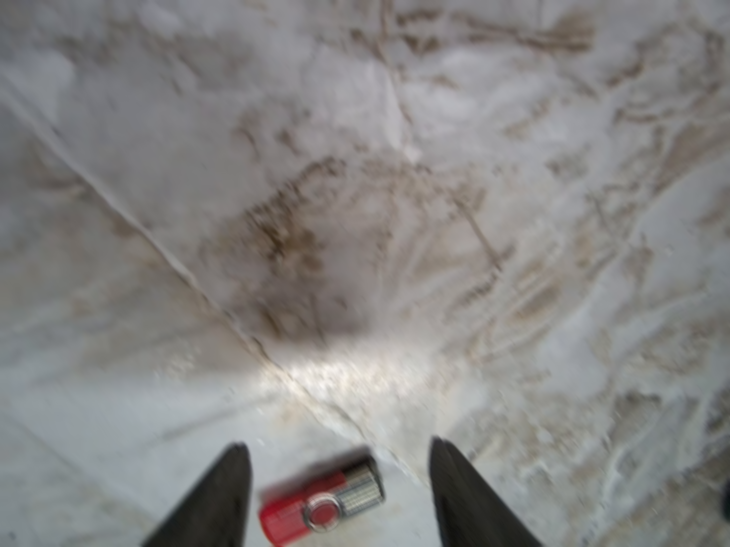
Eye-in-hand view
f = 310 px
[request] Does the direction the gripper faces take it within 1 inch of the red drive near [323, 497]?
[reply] No
